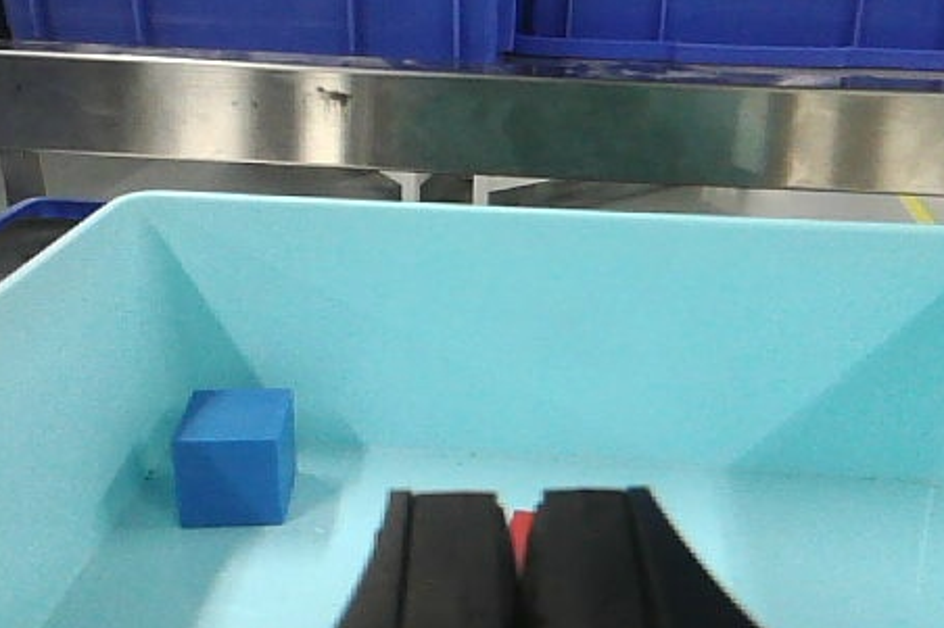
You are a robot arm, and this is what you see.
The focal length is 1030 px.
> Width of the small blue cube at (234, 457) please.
4.0 cm
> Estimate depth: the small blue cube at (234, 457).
34.1 cm
